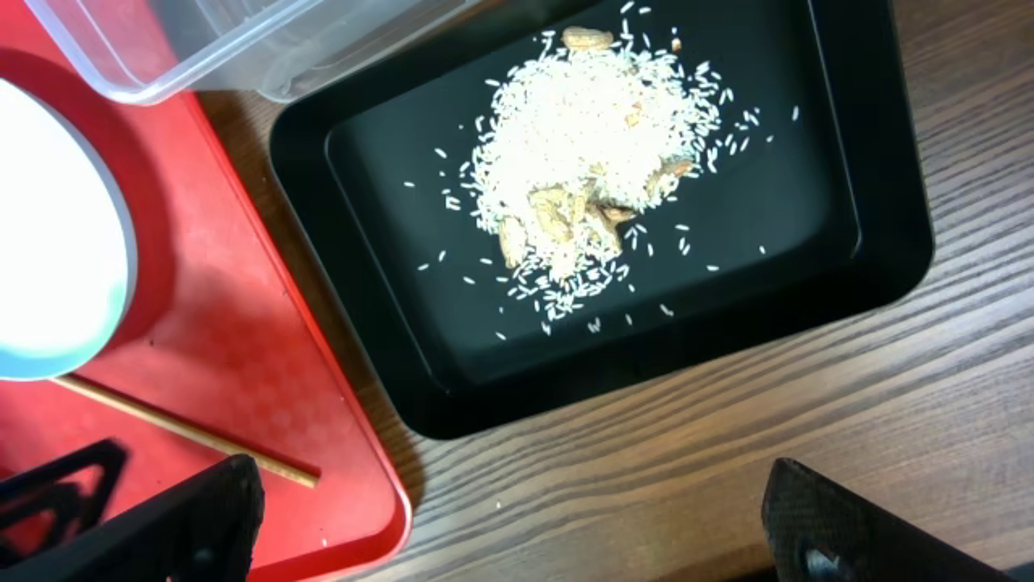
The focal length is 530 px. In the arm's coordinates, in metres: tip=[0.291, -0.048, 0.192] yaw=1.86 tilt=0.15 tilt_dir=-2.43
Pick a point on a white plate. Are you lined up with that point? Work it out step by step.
White plate: at (67, 227)
Going straight down, the gripper lands at: (537, 251)
Gap right in the image ≈ -0.273 m
Gap up in the image ≈ 0.008 m
Image right, in the arm's axes = (cos(yaw), sin(yaw)) = (cos(1.86), sin(1.86)) = (-0.285, 0.958)
Image up, in the arm's axes = (-sin(yaw), cos(yaw)) = (-0.958, -0.285)
Move = gap right · image right + gap up · image up = -0.273 · (-0.285, 0.958) + 0.008 · (-0.958, -0.285) = (0.070, -0.264) m
Goal = tip + move = (0.291, -0.048) + (0.070, -0.264) = (0.361, -0.312) m
Length of the move = √(0.070² + (-0.264)²) = 0.273 m
Lined up (within 0.02 m)? 0.273 ≥ 0.02, so no
